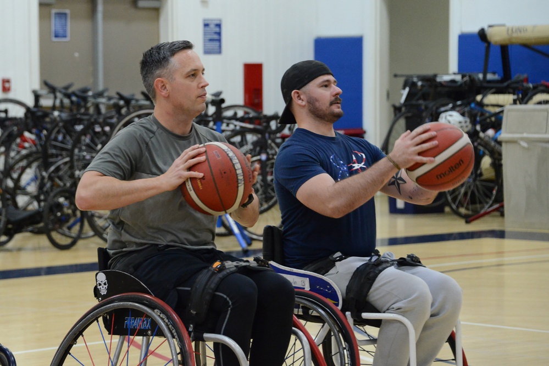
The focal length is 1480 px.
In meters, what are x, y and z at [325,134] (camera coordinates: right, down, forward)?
(0.19, -0.18, 5.61)

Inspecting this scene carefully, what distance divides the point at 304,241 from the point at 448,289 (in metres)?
0.55

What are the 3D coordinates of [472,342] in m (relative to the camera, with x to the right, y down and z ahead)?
(0.97, 0.79, 7.29)

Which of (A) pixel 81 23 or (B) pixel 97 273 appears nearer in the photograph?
(B) pixel 97 273

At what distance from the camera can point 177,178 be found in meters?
4.42

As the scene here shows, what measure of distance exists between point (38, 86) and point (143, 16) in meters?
2.45

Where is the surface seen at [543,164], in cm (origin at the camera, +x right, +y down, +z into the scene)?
(260, -18, 1435)

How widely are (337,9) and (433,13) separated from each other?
3.86m

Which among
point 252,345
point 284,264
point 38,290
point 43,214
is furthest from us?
point 43,214

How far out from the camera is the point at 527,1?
1954 centimetres

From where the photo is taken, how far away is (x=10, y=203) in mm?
14311

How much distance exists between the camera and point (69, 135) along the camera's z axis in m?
14.6

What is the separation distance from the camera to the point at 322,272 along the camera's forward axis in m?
5.26

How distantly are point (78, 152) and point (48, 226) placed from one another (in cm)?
111

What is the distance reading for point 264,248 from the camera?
5492 millimetres

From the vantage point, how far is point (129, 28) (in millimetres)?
20220

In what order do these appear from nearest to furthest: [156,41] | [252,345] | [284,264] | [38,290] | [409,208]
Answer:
[252,345] < [284,264] < [38,290] < [409,208] < [156,41]

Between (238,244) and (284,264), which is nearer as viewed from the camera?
(284,264)

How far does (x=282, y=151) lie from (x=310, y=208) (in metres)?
0.30

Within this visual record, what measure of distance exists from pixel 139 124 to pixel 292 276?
0.79 metres

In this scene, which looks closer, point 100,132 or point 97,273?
point 97,273

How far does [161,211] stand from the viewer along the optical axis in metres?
4.73

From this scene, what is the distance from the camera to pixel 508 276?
10.3m
